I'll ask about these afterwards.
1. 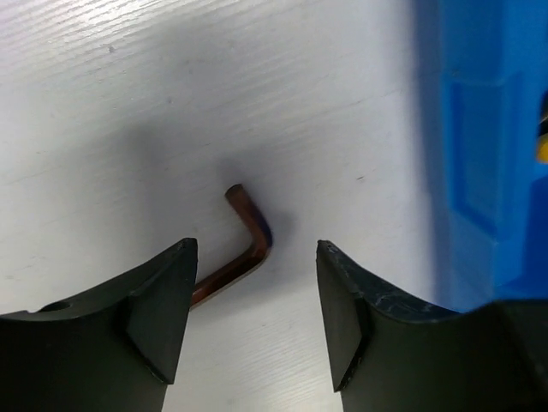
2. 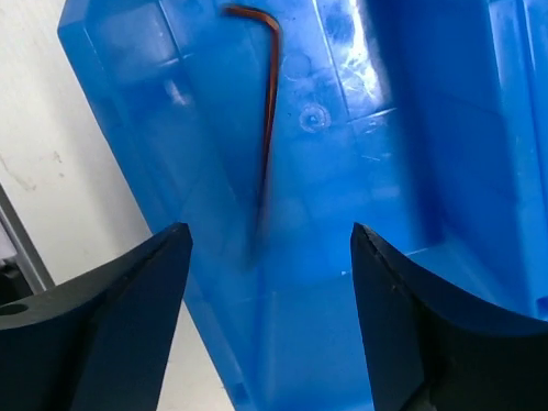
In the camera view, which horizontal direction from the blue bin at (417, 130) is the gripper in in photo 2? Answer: left
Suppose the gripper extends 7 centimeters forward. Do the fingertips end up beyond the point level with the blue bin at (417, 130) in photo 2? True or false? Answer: false
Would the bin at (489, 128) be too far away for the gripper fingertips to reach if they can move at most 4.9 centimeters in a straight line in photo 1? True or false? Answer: true
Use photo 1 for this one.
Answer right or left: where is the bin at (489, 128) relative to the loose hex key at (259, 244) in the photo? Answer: right
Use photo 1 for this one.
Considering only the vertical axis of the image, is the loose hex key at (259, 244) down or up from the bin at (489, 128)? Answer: down
